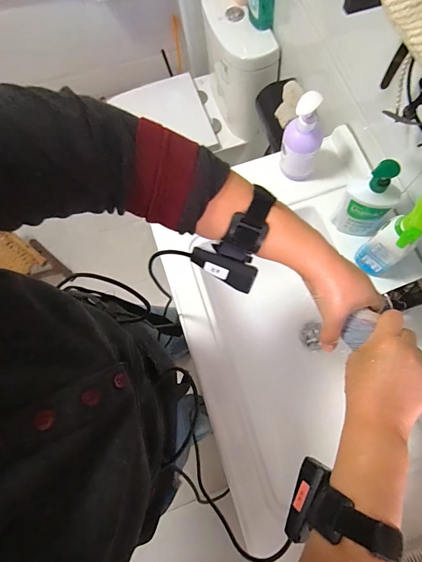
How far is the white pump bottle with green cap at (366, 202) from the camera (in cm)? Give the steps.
Edges: (390, 159), (352, 235)
Real size: about 15.7 cm
Apparent size = sqrt((390 - 352)^2 + (235 - 159)^2) = 85 px
Focal length: about 330 px
Depth = focal length * real size / apparent size = 330 * 15.7 / 85 = 61.0 cm
